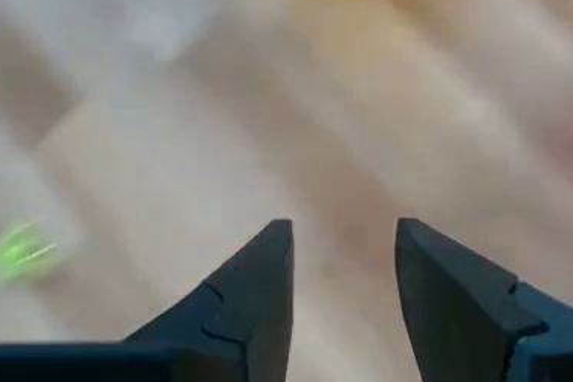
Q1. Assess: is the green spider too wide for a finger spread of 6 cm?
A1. nope

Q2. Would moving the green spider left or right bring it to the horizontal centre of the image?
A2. right

